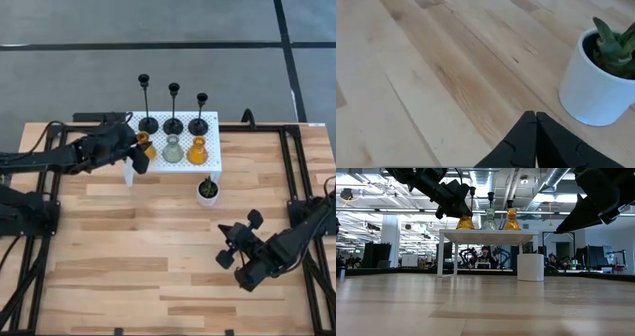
How much farther the spot at pixel x=440, y=162 is than the small white plant pot at pixel x=606, y=80 from the camera: 3 cm.
How much farther the spot at pixel x=451, y=69 is than the spot at pixel x=521, y=135 from the camera: 20 cm.
How much farther the spot at pixel x=458, y=19 is than the spot at pixel x=388, y=152 from the camera: 13 cm.
The distance between the lens and the spot at pixel x=363, y=75 is 26 cm.
The picture puts the spot at pixel x=378, y=105 at a depth of 24 cm.
A straight line from the spot at pixel x=458, y=19 to the small white plant pot at pixel x=606, y=80 would be 23 cm long.
The real-world distance between the spot at pixel x=388, y=152 and the spot at pixel x=440, y=162 is approximately 5 cm.
